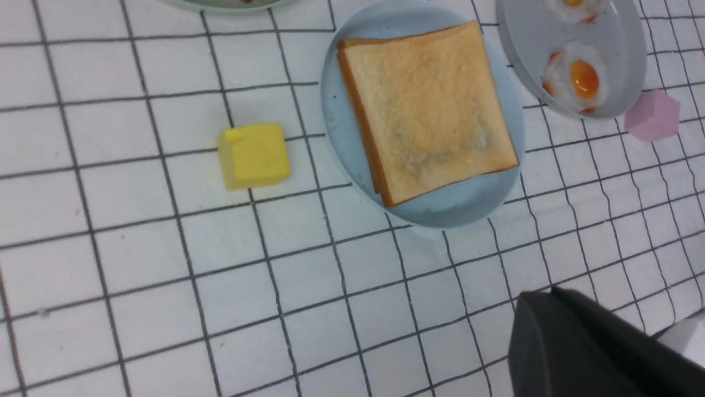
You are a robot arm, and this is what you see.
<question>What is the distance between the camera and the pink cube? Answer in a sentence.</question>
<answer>It's roughly 0.481 m from the lens.</answer>
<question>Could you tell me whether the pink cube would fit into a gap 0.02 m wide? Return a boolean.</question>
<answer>false</answer>
